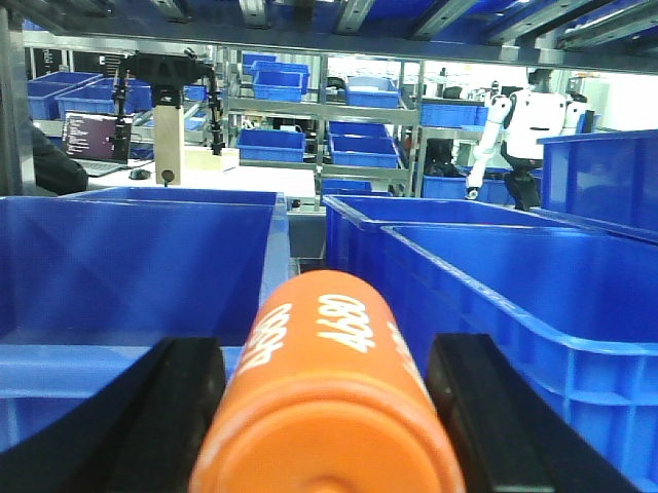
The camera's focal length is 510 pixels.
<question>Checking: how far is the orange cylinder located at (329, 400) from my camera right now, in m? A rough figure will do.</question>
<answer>approximately 0.08 meters</answer>
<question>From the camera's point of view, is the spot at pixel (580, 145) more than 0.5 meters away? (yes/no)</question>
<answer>yes</answer>
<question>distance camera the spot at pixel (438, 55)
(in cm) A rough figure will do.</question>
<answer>approximately 100 centimeters</answer>
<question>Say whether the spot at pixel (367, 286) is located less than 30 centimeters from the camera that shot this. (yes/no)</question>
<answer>yes</answer>
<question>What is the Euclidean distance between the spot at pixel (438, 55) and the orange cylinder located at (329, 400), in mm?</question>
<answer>approximately 1011 millimeters</answer>
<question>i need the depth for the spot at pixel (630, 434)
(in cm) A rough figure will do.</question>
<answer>approximately 25 centimeters</answer>
